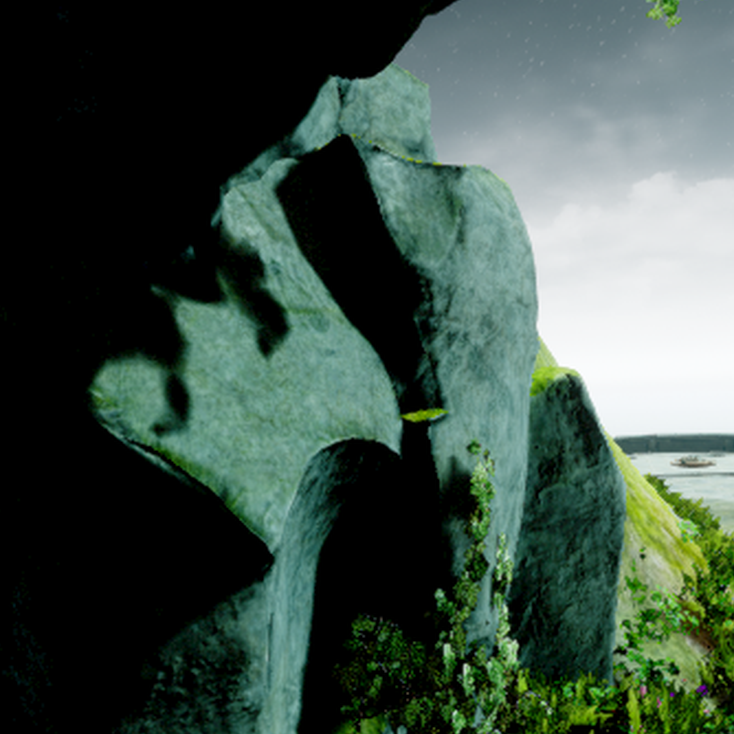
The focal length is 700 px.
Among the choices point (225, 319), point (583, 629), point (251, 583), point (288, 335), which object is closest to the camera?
point (251, 583)

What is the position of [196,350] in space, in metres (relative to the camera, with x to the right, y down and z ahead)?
(-0.82, -0.08, 3.65)

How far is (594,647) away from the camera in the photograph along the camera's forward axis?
5.77 meters

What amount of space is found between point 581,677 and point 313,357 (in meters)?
3.62

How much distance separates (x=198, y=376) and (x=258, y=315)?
0.60 meters

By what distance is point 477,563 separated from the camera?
180 inches

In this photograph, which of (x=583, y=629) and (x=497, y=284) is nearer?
(x=497, y=284)

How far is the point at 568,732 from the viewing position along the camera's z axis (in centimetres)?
503

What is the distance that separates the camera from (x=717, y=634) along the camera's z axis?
276 inches

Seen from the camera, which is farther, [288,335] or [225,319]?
[288,335]

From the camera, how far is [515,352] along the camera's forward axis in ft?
17.8

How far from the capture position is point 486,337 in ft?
16.7

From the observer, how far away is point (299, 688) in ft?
13.7

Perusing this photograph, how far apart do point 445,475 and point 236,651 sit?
64.5 inches

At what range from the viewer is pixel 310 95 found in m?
4.80

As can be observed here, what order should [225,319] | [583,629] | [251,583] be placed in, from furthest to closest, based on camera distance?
[583,629] → [225,319] → [251,583]

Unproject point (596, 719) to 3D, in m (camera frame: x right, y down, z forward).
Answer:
(1.78, 2.74, 5.23)

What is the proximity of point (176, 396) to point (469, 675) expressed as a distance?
261cm

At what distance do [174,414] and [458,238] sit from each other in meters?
2.40

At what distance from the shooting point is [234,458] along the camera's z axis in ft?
11.6

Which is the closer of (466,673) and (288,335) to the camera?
(288,335)

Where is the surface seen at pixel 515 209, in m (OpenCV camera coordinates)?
(1.22, -1.28, 5.62)

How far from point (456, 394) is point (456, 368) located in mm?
188
